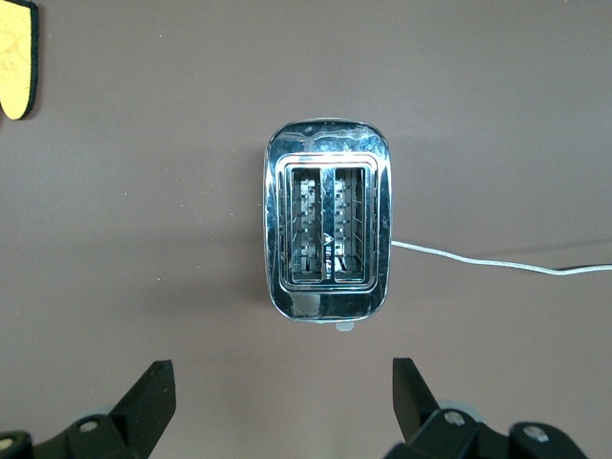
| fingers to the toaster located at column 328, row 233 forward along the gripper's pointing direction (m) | 0.291 |
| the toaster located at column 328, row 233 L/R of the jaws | right |
